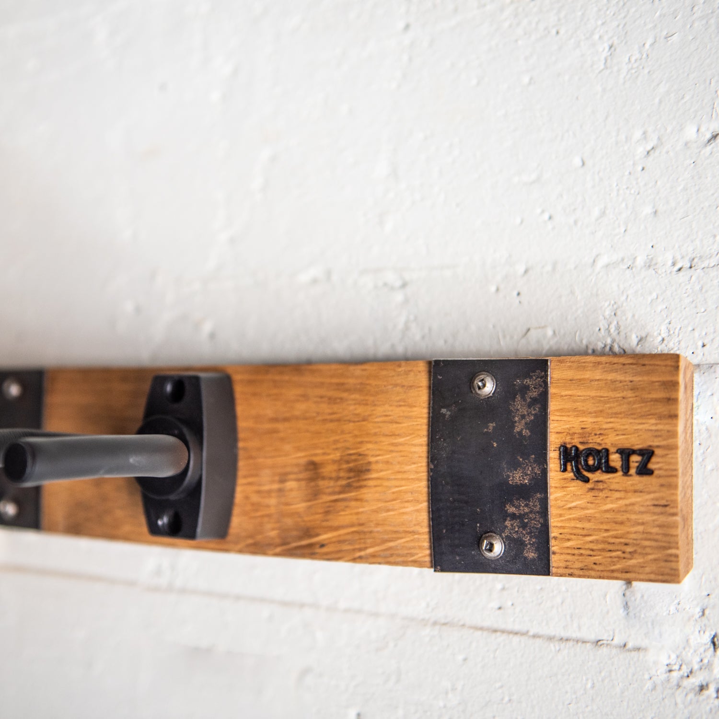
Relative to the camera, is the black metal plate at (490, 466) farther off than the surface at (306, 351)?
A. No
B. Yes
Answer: A. No
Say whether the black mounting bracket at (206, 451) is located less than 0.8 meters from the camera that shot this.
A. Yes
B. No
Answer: A. Yes
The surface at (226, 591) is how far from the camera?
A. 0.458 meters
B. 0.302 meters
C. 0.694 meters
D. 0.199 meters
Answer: A. 0.458 meters
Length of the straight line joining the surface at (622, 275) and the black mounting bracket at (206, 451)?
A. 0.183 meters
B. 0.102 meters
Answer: A. 0.183 meters
